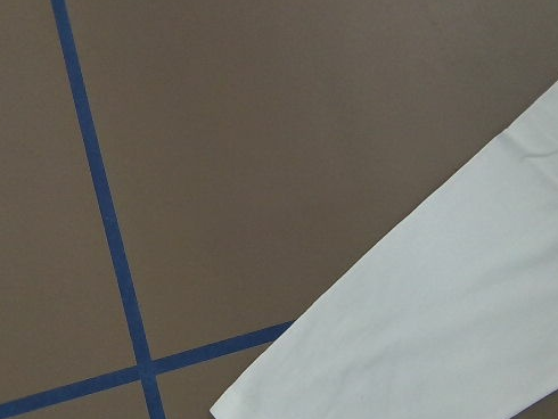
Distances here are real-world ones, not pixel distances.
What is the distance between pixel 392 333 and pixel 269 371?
9.0 cm

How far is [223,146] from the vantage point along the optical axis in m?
0.387

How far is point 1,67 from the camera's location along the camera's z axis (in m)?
0.380

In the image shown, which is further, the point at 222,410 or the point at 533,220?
the point at 533,220

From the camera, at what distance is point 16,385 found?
13.19 inches

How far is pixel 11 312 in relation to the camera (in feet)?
1.130

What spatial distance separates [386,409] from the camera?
359mm

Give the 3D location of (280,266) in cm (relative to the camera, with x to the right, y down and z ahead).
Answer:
(0.1, 4.1, 37.3)

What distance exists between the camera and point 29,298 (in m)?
0.348

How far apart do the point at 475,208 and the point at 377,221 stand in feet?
0.244

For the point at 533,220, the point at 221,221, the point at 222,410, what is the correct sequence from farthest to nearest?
the point at 533,220
the point at 221,221
the point at 222,410

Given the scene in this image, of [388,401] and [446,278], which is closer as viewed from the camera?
[388,401]

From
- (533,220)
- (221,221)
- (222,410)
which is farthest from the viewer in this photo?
(533,220)

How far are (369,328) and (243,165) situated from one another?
14.6 cm

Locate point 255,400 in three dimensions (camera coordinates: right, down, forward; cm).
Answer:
(-1.6, 12.8, 35.0)

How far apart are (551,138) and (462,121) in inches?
2.77

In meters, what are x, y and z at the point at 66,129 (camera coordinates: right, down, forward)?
(-0.152, -0.058, 0.376)

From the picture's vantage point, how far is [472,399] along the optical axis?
0.367 m

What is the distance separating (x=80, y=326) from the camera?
0.348m

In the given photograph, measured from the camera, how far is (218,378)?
13.83 inches

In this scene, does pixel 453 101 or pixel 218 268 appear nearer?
pixel 218 268

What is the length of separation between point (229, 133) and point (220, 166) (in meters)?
0.026

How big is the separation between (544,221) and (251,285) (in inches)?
8.79
